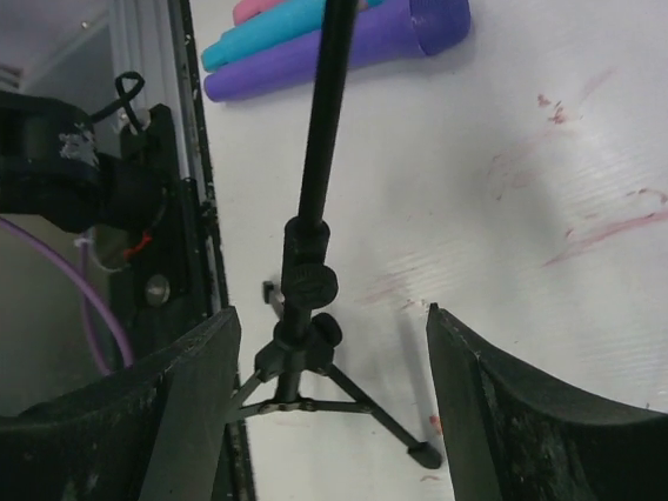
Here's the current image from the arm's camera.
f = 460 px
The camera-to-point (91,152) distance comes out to 36 cm.
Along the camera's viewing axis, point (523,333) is 28 cm out.
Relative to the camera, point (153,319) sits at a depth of 44 cm.
